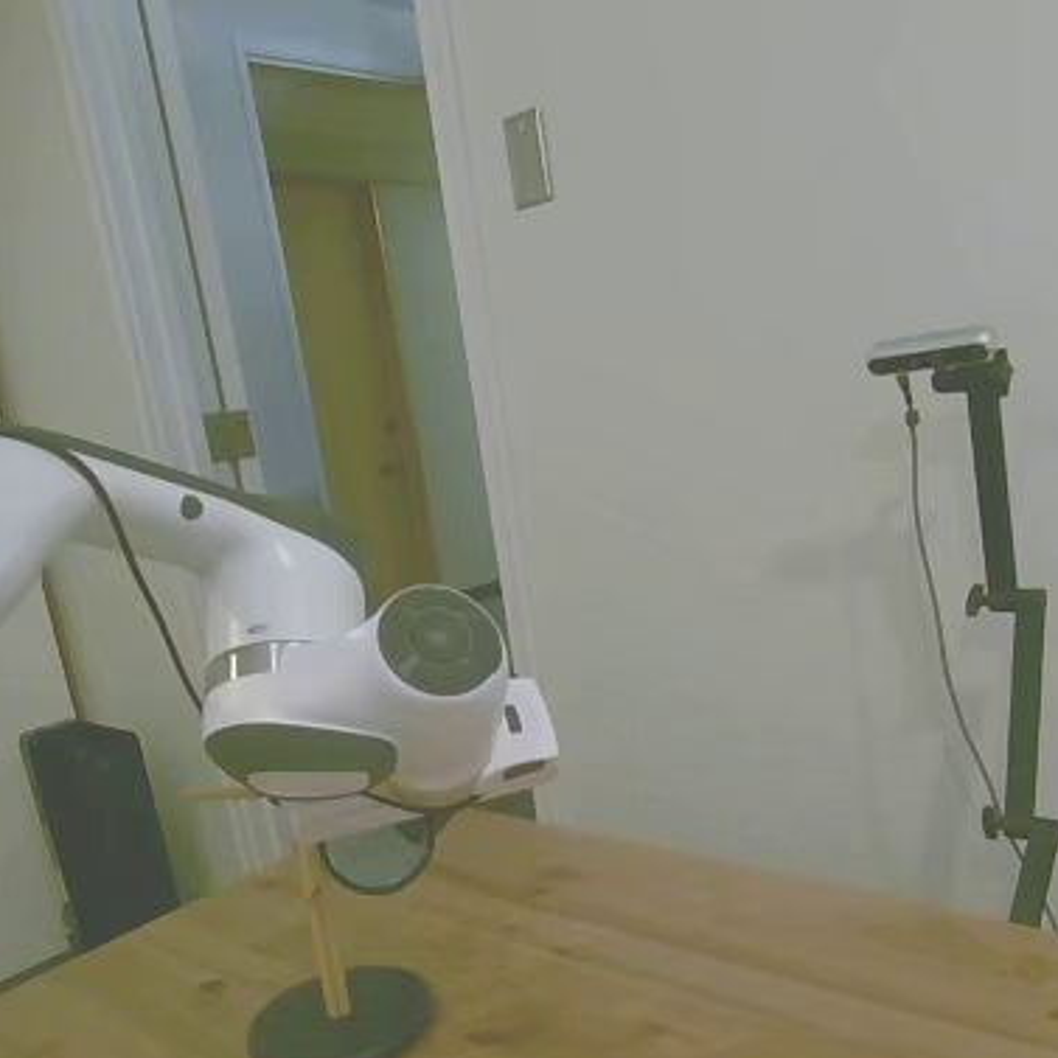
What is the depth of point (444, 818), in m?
0.866
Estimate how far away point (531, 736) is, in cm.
75.8
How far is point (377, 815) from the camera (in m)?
0.790
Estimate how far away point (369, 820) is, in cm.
79.4
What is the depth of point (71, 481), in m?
0.545
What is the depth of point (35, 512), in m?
0.513
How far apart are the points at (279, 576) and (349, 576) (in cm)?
4.5
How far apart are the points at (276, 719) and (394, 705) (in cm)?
6.6
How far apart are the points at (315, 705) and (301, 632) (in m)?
0.049
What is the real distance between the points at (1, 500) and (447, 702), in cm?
23.8
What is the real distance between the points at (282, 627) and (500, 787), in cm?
24.6
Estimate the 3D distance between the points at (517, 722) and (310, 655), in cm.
18.2
